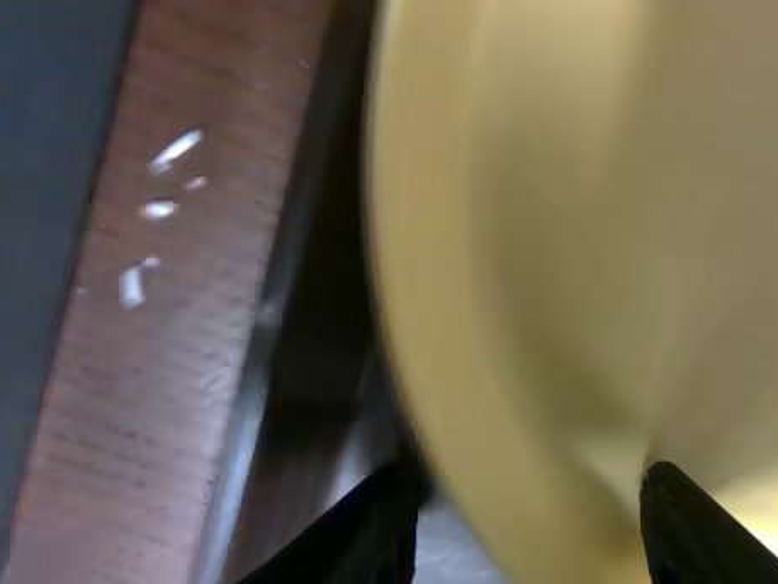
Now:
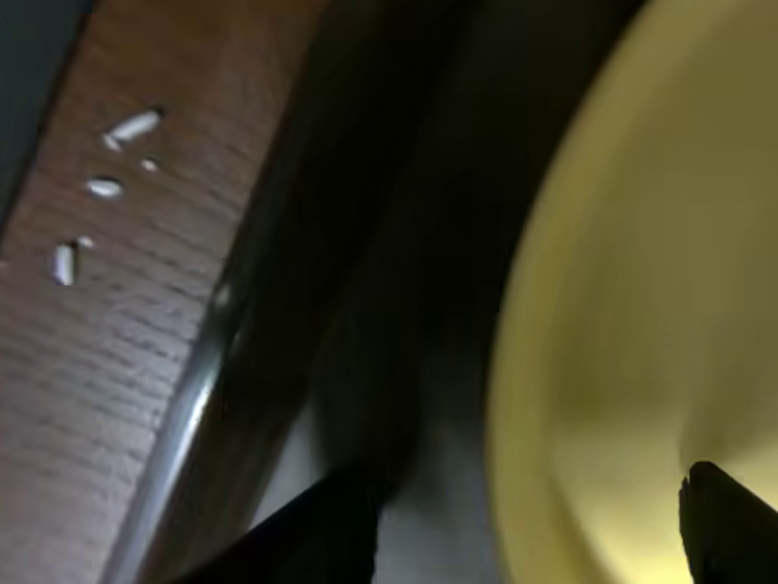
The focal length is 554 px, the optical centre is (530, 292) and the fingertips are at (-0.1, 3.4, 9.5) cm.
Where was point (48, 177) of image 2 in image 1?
[110, 206]
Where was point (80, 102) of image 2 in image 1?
[131, 129]
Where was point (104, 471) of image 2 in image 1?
[185, 477]
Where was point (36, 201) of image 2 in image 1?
[103, 229]
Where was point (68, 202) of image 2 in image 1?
[131, 226]
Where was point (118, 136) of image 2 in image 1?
[167, 157]
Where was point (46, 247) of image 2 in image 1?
[117, 271]
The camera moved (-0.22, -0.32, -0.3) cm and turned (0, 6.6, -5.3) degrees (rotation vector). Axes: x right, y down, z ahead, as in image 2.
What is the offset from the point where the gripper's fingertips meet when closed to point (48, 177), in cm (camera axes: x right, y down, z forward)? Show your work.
Match in image 1: (110, 206)
Lens distortion: small
Corrected for the turn = (110, 206) rotated by (0, -6.6, 5.3) degrees = (11, 152)
Parallax in x = 11 - 48 = -37 px
Pixels from centre = 11 - 530 = -519 px
Depth = (focal length × move right - pixels from centre × move ahead) / parallax = (554 × (-0.22) - (-519) × (-0.3)) / (-37) = (-121.88 - 155.7) / (-37) = -277.58 / (-37) = 7.5 cm
Right of the camera = (x - centre x) × depth / focal length = (48 - 530) × 7.5 / 554 = -6.5 cm
Down from the camera = (y - centre y) × depth / focal length = (177 - 292) × 7.5 / 554 = -1.6 cm
Offset = (right, down, depth) - fingertips = (-6.5, -1.6, 7.5) - (-0.1, 3.4, 9.5) = (-6.4, -5.0, -2.0) cm
If I closed now, would that point be between the fingertips? no
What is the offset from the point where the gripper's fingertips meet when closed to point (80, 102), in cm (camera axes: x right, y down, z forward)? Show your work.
Match in image 1: (131, 129)
Lens distortion: small
Corrected for the turn = (131, 129) rotated by (0, -6.6, 5.3) degrees = (44, 71)
Parallax in x = 44 - 80 = -36 px
Pixels from centre = 44 - 530 = -486 px
Depth = (focal length × move right - pixels from centre × move ahead) / parallax = (554 × (-0.22) - (-486) × (-0.3)) / (-36) = (-121.88 - 145.8) / (-36) = -267.68 / (-36) = 7.4 cm
Right of the camera = (x - centre x) × depth / focal length = (80 - 530) × 7.4 / 554 = -6.0 cm
Down from the camera = (y - centre y) × depth / focal length = (102 - 292) × 7.4 / 554 = -2.5 cm
Offset = (right, down, depth) - fingertips = (-6.0, -2.5, 7.4) - (-0.1, 3.4, 9.5) = (-5.9, -5.9, -2.1) cm
If I closed now, would that point be between the fingertips? no
